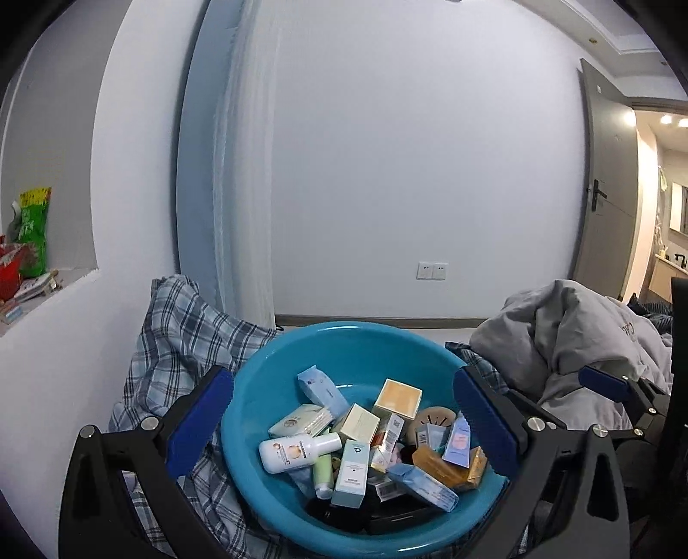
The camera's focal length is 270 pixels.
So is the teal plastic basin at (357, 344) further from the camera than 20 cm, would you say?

Yes.

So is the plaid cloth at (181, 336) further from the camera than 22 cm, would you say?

Yes.

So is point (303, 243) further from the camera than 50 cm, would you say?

Yes.

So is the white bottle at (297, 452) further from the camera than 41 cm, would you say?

No.

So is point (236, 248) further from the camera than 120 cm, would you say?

No.

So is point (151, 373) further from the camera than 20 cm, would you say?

Yes.

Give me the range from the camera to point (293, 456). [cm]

Point (293, 456) is at a depth of 23.1 cm.

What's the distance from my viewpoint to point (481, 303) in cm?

The estimated depth of point (481, 303) from the camera is 147.2 cm.

